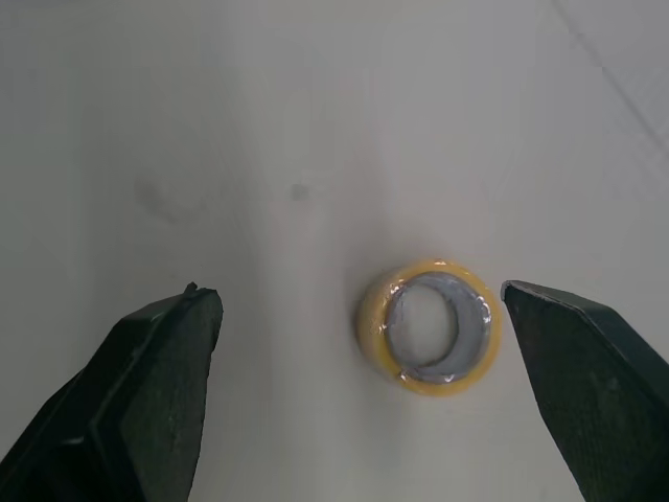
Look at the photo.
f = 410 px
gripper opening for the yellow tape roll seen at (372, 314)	4cm
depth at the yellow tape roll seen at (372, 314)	13cm
